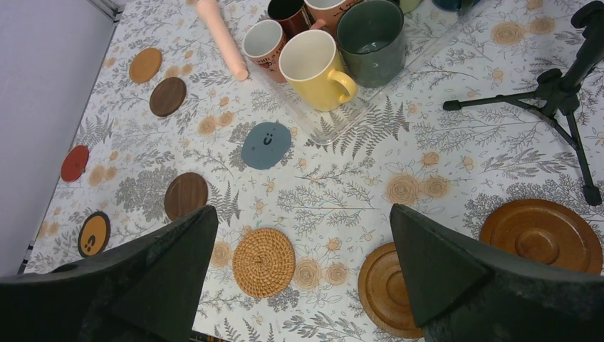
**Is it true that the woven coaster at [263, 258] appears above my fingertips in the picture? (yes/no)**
No.

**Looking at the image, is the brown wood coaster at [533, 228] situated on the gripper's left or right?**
Right.

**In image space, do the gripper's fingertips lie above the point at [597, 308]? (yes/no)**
Yes.

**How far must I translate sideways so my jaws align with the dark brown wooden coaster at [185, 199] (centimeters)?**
Left by 20.5 centimeters.

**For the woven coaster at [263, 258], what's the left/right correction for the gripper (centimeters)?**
Left by 6.0 centimeters.

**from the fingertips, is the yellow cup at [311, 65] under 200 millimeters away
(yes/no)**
No.

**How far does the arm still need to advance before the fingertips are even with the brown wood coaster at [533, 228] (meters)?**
0.090 meters.

